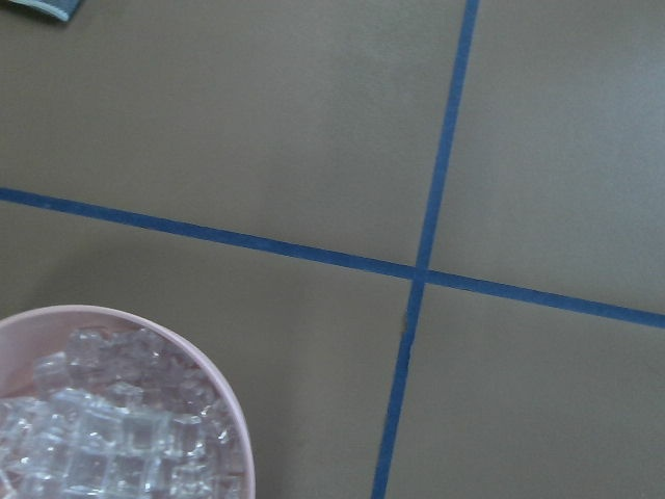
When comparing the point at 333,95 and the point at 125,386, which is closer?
the point at 125,386

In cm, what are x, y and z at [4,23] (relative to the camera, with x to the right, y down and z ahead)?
(-26.4, -18.0, 38.3)

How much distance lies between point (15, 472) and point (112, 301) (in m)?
0.12

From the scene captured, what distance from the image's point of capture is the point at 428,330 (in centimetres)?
36.2

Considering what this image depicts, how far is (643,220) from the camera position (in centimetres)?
36.9

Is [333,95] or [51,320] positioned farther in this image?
[333,95]

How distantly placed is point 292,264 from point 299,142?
95mm

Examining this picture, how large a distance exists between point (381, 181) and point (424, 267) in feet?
0.24

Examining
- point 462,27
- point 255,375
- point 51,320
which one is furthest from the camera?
point 462,27

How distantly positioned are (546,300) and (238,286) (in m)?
0.23

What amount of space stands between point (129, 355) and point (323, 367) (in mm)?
135

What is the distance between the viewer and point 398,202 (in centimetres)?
37.1

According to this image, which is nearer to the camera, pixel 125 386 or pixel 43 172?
pixel 125 386

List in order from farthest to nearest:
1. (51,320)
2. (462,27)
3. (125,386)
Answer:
(462,27)
(125,386)
(51,320)

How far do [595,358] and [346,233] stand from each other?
0.688ft

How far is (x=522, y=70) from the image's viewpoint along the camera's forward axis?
38.0cm

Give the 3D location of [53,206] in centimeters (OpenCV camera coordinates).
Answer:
(-21.6, -3.2, 37.0)

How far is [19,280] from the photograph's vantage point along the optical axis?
14.37 inches

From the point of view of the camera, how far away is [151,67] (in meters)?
0.38

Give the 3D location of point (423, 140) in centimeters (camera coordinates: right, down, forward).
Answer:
(7.0, -8.3, 37.5)

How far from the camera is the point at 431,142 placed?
0.38 m

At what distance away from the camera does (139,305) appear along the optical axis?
36.3 centimetres

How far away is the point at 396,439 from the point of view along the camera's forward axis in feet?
1.17
